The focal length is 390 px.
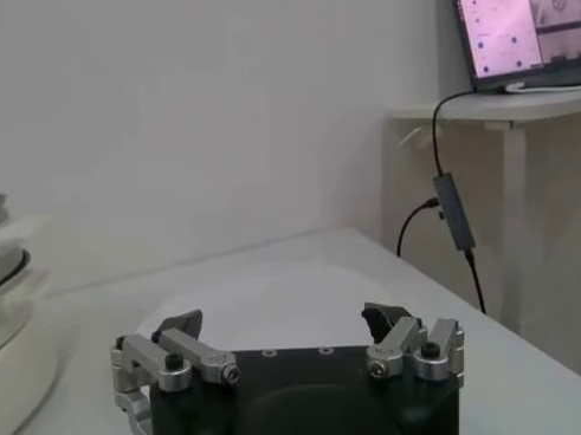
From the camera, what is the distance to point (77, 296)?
672 millimetres

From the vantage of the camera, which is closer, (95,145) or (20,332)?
(20,332)

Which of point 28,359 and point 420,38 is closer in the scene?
point 28,359

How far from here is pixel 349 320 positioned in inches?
18.68

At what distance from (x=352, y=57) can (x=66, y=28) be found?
487 millimetres

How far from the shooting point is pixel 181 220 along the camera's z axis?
0.732 metres

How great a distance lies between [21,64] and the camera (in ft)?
1.926

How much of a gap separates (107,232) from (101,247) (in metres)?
0.032

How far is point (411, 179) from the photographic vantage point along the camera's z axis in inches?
32.94

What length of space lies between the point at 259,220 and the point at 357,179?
217mm

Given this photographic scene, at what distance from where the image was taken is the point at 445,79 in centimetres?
80.3

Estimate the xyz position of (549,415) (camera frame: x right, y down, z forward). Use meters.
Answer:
(0.200, 0.153, 0.313)

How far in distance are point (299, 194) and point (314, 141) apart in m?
0.107

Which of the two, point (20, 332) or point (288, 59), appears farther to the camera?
point (288, 59)

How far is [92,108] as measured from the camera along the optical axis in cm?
63.5

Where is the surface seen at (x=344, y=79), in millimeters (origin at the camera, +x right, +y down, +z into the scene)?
(101, -258, 746)

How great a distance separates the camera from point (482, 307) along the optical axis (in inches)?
25.10
